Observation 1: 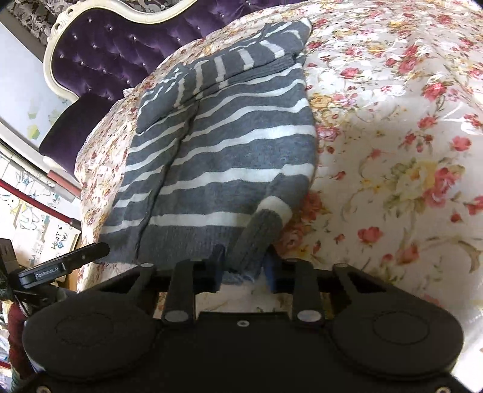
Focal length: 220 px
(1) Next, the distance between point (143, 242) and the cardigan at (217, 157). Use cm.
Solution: 12.3 centimeters.
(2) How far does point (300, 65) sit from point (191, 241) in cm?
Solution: 24.1 centimeters.
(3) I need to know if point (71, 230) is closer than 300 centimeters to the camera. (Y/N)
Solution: Y.
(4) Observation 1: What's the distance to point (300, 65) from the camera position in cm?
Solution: 24.2 centimeters.
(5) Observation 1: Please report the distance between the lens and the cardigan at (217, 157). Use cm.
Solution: 22.4 centimeters.
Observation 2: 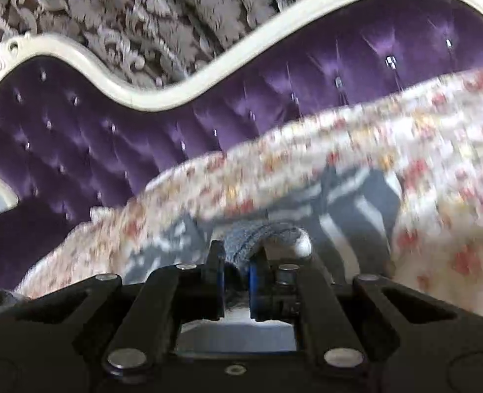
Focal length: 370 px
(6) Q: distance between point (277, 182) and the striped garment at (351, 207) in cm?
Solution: 17.3 centimeters.
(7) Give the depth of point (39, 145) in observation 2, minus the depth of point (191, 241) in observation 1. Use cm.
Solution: 67.8 centimeters.
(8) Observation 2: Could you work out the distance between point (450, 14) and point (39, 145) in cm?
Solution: 98.3 centimeters.
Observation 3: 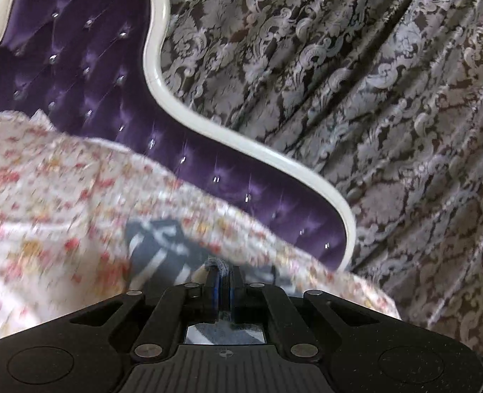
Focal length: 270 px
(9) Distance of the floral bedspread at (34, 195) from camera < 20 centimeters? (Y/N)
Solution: N.
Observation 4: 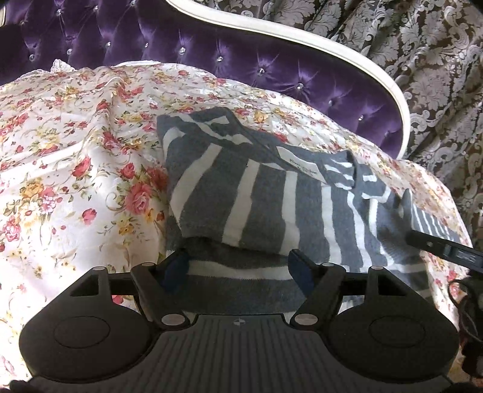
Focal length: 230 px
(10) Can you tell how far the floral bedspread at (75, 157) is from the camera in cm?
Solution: 18.1 centimeters.
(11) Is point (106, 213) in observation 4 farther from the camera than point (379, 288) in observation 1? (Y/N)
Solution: Y.
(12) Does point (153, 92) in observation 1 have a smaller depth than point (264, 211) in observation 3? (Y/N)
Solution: Y.
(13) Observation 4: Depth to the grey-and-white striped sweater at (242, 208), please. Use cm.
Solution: 17.8 centimeters.
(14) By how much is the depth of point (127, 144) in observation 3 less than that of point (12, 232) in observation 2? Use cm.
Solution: 20.0 centimeters.
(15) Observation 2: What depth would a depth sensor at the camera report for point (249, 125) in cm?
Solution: 70.9 centimeters.
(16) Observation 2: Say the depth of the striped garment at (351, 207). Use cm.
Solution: 38.5 centimeters.
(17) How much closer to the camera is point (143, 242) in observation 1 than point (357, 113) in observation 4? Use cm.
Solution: 26.1 centimeters.
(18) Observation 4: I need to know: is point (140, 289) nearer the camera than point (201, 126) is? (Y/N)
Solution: Y.
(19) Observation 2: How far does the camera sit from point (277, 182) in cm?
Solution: 54.2 centimeters.
